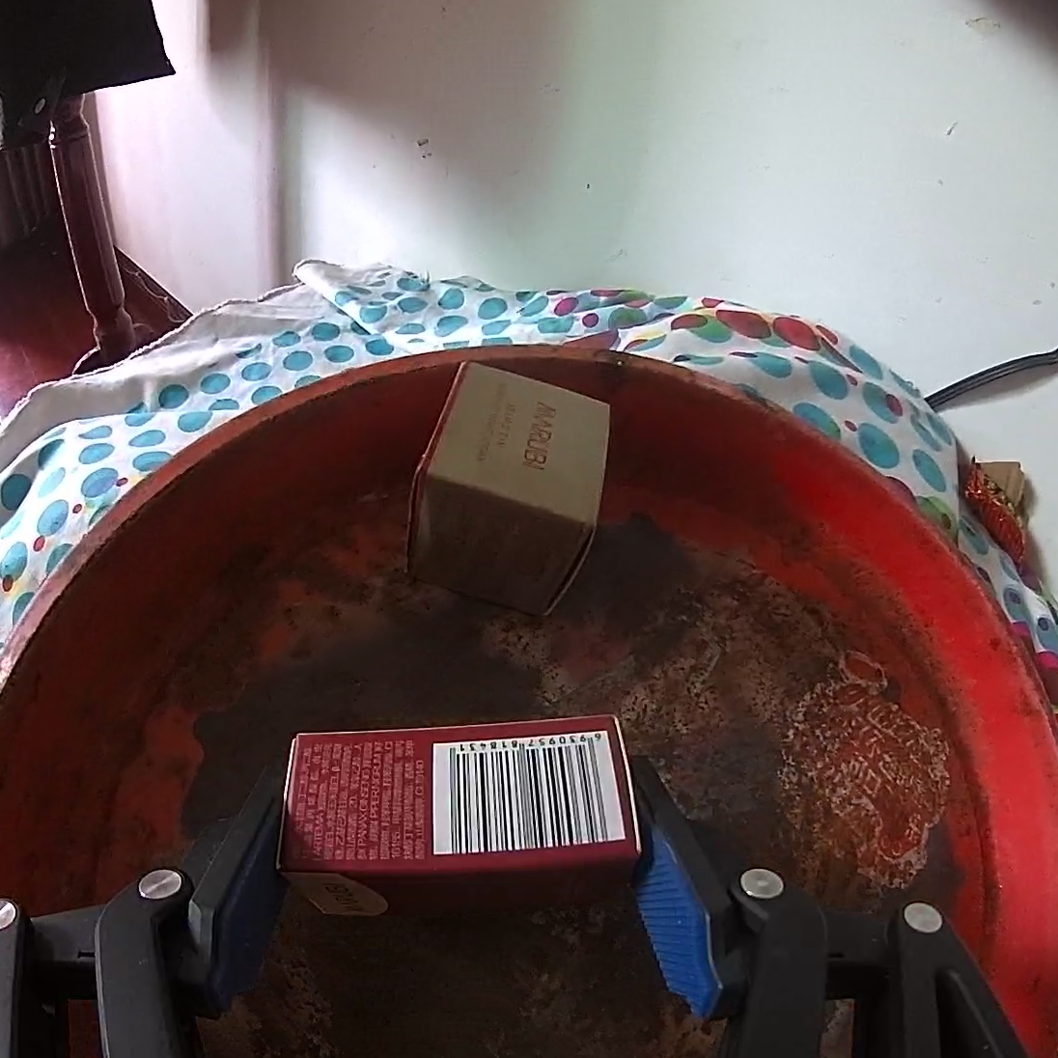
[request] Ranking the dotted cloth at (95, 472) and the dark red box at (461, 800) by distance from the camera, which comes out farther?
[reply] the dotted cloth
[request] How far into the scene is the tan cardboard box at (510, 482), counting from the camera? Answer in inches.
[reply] 5.2 inches
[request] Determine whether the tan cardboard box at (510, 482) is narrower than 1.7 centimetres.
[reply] no
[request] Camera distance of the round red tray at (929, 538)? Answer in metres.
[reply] 0.165 metres
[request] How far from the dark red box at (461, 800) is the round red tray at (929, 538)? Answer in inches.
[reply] 7.6 inches
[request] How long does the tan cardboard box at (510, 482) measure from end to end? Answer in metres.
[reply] 0.062 metres
